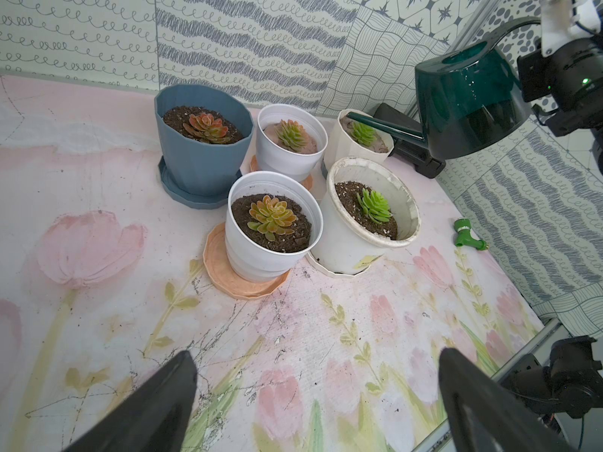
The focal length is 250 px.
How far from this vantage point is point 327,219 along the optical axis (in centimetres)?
38.1

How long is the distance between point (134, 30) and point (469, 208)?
3.135 feet

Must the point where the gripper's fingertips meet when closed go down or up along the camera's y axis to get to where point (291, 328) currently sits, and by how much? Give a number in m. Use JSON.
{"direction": "down", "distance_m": 0.094}

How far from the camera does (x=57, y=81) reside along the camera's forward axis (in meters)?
0.494

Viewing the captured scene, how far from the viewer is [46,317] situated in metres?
0.298

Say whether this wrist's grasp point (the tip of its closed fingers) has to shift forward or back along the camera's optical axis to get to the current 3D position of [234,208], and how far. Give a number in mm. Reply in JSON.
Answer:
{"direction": "forward", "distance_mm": 254}

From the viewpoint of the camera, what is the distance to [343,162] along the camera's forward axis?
0.409 metres

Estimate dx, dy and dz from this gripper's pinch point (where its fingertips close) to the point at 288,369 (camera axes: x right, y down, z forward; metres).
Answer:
(-0.023, 0.134, 0.255)

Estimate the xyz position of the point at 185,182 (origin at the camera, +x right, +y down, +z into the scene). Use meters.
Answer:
(-0.180, -0.064, 0.410)

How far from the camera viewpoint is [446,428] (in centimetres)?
38.0

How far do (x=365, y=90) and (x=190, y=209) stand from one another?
2.100ft

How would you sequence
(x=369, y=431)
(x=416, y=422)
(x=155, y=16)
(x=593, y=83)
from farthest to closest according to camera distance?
(x=155, y=16)
(x=416, y=422)
(x=369, y=431)
(x=593, y=83)

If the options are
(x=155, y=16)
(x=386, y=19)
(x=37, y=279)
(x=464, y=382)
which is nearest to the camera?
(x=464, y=382)

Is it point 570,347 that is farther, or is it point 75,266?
point 570,347

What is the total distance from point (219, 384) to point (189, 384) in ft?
0.855

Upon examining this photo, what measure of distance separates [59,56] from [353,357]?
2.325ft

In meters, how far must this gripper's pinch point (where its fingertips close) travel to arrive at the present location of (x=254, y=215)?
0.256

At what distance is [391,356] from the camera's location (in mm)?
412

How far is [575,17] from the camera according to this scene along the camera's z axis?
0.269m

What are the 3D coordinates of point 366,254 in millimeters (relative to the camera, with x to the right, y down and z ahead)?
(100, 40, 383)

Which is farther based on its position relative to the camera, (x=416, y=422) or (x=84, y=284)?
(x=416, y=422)

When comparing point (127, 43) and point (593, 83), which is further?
point (127, 43)

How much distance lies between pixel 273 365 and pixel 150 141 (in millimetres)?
418

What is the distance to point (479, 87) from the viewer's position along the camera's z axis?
378mm

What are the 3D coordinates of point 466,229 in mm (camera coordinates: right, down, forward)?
(443, 7, 650)

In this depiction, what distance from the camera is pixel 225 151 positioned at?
363mm

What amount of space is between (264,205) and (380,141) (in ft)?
1.184
